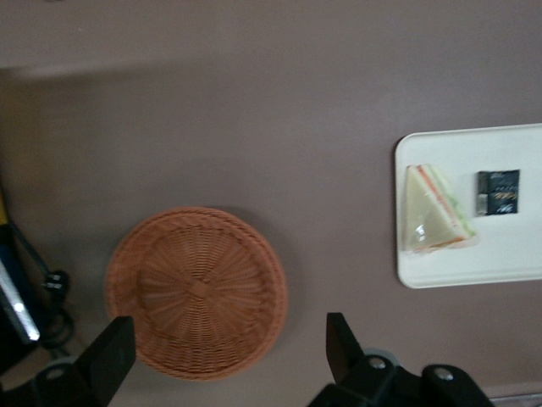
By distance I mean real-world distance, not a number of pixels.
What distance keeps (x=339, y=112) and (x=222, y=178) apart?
0.22 metres

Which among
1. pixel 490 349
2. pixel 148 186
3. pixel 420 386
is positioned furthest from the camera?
pixel 490 349

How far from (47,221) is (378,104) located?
59.8 cm

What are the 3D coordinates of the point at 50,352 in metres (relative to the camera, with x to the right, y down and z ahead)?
(-0.406, 0.263, 0.595)

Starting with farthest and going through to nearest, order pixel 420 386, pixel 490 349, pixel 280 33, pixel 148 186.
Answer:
pixel 490 349
pixel 148 186
pixel 280 33
pixel 420 386

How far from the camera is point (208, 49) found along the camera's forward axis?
20.79 inches

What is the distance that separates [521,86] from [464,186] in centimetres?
18.0

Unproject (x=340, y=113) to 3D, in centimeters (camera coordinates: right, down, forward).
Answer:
(11.0, -15.6, 54.0)

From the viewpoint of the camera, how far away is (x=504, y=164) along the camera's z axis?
546mm

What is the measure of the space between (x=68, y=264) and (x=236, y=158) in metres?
0.35

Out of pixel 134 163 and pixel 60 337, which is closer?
pixel 134 163

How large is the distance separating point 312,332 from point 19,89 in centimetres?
64.7

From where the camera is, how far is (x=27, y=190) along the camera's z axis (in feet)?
1.84

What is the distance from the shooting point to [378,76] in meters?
0.53

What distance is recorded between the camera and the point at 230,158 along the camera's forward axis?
1.809 ft

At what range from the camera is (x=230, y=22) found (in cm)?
52.2

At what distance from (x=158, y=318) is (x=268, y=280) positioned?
0.707 ft

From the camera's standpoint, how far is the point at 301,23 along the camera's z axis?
0.52m

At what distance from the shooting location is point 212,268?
1.869ft

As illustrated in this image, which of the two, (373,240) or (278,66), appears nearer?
(278,66)

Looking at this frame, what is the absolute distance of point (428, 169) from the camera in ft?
1.80

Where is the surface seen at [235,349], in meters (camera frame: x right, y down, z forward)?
(-0.065, 0.245, 0.567)

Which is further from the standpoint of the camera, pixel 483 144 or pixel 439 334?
pixel 439 334
